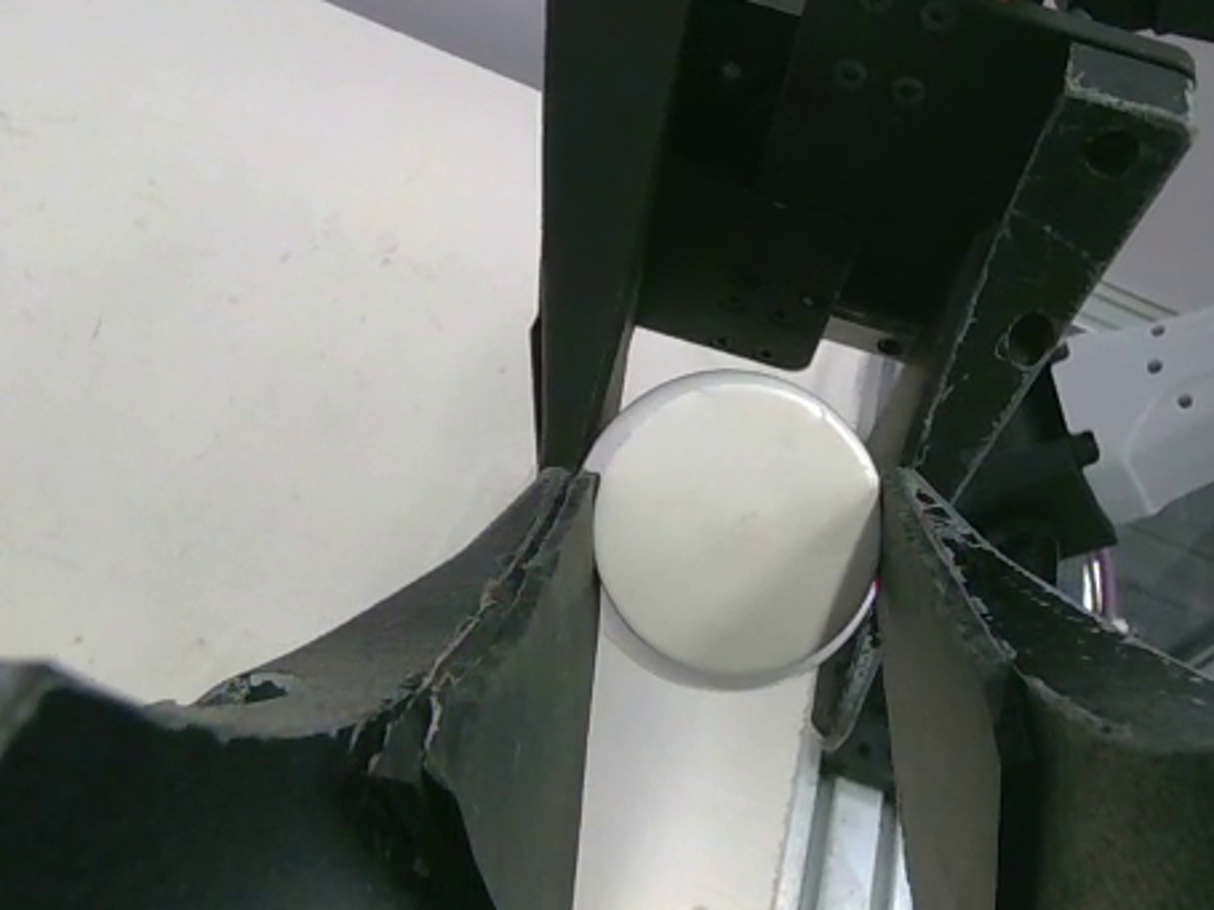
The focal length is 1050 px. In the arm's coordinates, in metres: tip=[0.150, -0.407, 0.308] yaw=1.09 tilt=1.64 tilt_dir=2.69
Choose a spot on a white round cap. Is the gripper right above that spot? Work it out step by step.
White round cap: at (737, 527)
Going straight down, the gripper lands at: (743, 494)
Offset right in the image ≈ -0.002 m
Offset up in the image ≈ -0.009 m
Image right, in the arm's axes = (cos(yaw), sin(yaw)) = (cos(1.09), sin(1.09)) = (0.462, 0.887)
Image up, in the arm's axes = (-sin(yaw), cos(yaw)) = (-0.887, 0.462)
Move = offset right × image right + offset up × image up = -0.002 × (0.462, 0.887) + (-0.009) × (-0.887, 0.462) = (0.007, -0.006) m
Goal = tip + move = (0.150, -0.407) + (0.007, -0.006) = (0.157, -0.413) m
Length of the move = √(0.007² + (-0.006)²) = 0.009 m
Lined up (within 0.02 m)? 0.009 < 0.02, so yes
